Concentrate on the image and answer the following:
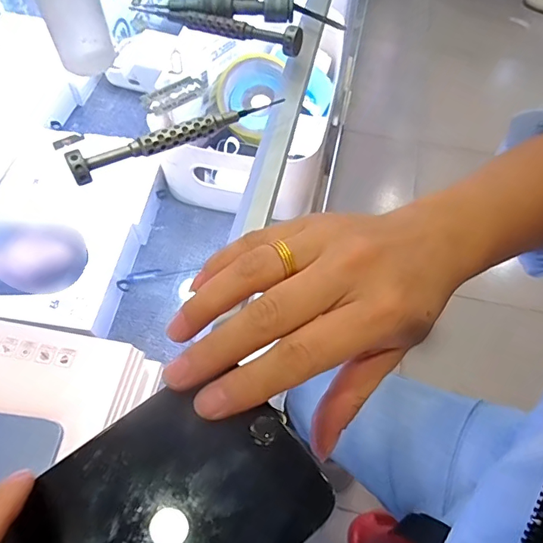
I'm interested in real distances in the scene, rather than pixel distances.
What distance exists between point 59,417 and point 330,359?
0.293 metres

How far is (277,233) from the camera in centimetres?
20.3

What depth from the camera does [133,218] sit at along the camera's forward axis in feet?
1.700

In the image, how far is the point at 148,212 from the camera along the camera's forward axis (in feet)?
1.829

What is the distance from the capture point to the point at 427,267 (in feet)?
0.654

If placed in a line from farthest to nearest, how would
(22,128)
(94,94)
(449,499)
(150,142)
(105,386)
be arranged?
1. (94,94)
2. (22,128)
3. (449,499)
4. (105,386)
5. (150,142)

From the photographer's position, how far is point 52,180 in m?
0.555

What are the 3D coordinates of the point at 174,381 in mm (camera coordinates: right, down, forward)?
(-37, 42, 174)

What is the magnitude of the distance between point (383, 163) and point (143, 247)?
3.767 feet

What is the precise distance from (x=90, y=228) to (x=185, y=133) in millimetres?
303

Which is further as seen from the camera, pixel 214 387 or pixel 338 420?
pixel 338 420

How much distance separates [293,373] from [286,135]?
0.545 ft

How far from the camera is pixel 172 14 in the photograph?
31.7cm

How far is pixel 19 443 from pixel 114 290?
19.0cm

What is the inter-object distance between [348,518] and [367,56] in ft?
5.071

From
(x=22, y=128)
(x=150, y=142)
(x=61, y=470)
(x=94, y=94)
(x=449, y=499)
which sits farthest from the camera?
(x=94, y=94)

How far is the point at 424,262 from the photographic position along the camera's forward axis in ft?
0.660

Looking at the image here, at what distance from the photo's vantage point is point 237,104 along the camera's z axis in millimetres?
554

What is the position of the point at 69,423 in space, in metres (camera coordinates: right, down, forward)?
(-0.163, 0.123, 0.368)

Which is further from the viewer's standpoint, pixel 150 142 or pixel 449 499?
pixel 449 499

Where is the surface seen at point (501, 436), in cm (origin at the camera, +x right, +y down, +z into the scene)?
(23.9, 17.1, 47.3)

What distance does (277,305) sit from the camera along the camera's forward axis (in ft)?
0.573

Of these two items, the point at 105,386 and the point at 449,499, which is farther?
the point at 449,499
